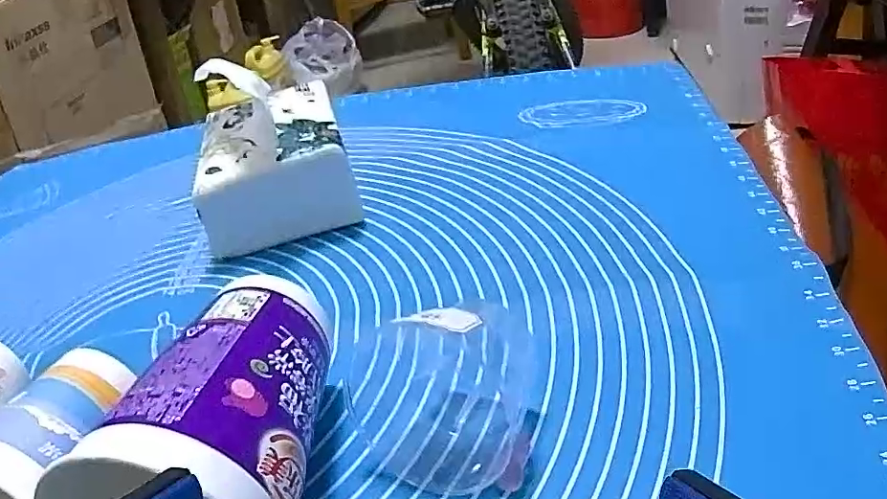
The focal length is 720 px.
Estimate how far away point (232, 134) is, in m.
0.409
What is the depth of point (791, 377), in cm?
25.7
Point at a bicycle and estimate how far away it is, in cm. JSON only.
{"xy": [516, 11], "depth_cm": 75.9}
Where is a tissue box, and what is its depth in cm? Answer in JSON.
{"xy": [277, 175], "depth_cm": 38.0}
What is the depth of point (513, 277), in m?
0.342
